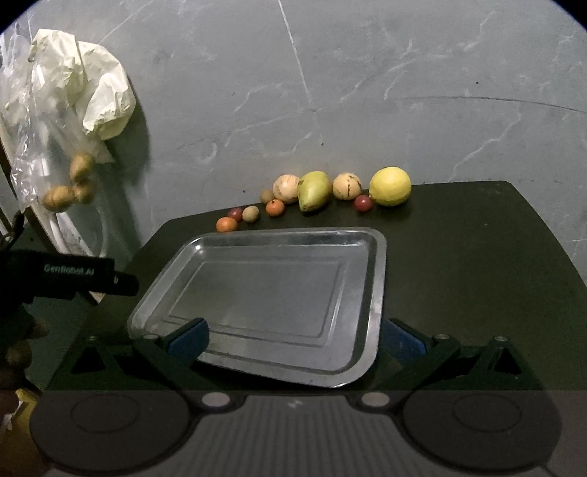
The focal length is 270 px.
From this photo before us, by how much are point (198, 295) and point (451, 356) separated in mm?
307

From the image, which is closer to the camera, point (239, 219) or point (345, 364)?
point (345, 364)

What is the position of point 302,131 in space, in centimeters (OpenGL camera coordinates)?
(1.8, 19.4, -40.0)

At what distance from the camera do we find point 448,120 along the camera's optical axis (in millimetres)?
325

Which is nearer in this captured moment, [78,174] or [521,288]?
[521,288]

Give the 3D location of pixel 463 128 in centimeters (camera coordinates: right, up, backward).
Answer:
(26.6, 19.6, -32.7)

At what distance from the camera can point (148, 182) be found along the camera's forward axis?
520 mm

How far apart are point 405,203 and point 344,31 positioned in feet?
0.867

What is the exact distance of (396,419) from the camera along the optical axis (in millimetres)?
47

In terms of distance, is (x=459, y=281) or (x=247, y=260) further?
(x=247, y=260)

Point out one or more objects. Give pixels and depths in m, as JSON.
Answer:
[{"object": "dark desk", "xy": [477, 264], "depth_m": 0.246}, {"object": "lemon", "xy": [390, 186], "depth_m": 0.336}, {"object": "bare metal tray", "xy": [378, 279], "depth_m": 0.249}, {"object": "fruits", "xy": [316, 196], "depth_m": 0.389}]

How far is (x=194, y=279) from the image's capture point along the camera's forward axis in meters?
0.356

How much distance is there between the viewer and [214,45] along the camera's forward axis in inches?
12.61

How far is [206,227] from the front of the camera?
0.471m

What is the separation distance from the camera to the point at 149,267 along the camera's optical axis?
0.417 m

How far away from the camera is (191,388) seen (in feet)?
0.202

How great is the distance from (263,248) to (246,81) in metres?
0.264

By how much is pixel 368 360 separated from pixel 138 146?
548 millimetres
